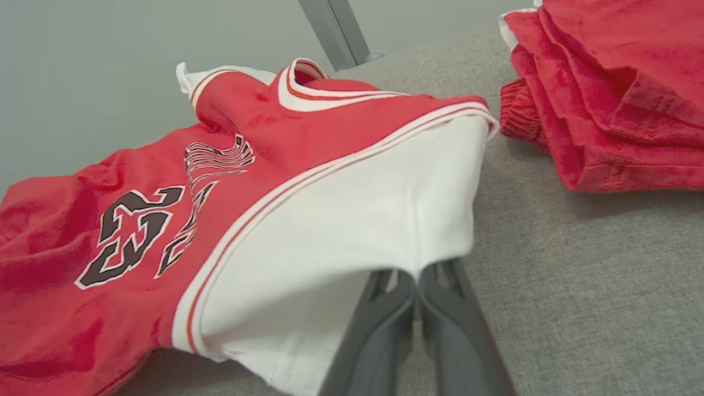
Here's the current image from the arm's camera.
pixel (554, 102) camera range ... 17 cm
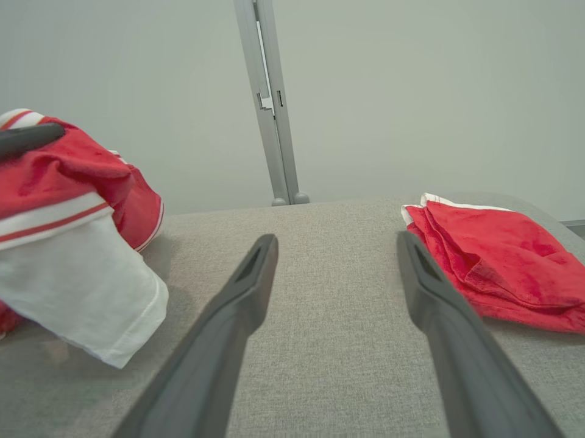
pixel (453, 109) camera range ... 64 cm
